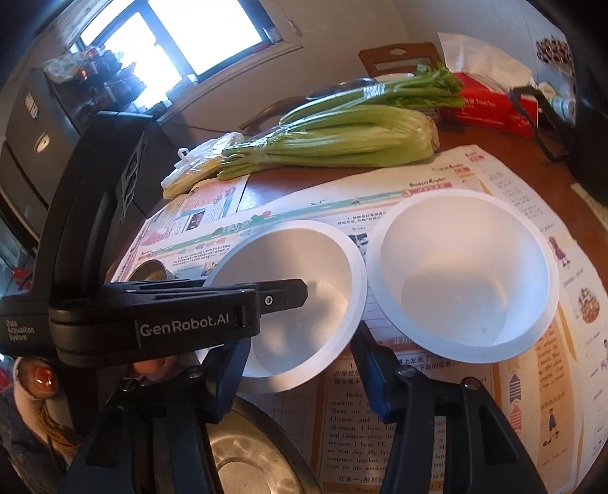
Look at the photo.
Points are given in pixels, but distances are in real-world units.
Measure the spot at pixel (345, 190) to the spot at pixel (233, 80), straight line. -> 1.210m
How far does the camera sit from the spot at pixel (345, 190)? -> 0.247m
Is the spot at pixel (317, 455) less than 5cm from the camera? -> No
